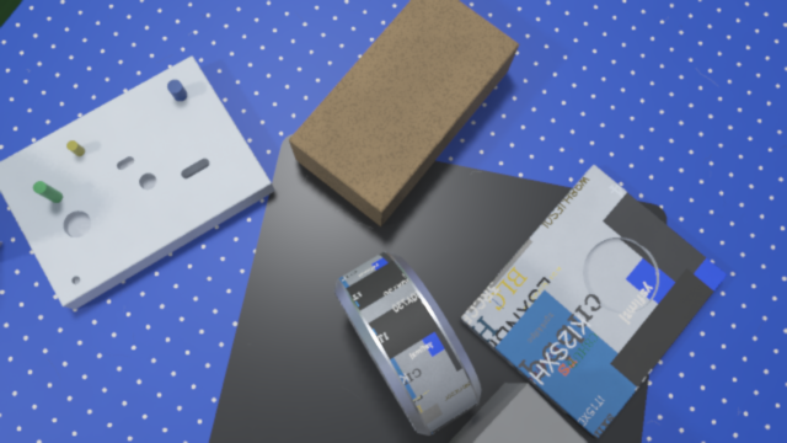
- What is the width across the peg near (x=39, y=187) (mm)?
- 7 mm
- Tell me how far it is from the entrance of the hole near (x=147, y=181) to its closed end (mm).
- 7 mm
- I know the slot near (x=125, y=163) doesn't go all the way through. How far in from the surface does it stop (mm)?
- 5 mm
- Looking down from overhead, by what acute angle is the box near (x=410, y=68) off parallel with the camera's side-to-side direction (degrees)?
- 52 degrees
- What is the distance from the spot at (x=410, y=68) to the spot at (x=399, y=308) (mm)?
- 141 mm
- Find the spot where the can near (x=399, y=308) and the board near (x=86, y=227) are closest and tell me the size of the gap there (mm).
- 71 mm
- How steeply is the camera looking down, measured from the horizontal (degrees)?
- 77 degrees
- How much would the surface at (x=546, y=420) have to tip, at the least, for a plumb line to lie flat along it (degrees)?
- 90 degrees
